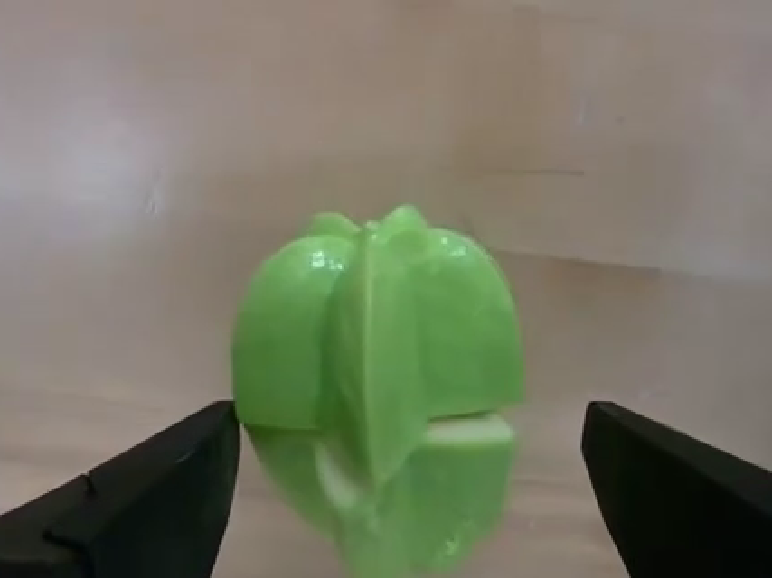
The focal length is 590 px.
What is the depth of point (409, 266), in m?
0.089
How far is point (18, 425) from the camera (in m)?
0.142
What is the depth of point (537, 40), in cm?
10.8
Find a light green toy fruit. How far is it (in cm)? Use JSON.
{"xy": [376, 360], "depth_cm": 8.6}
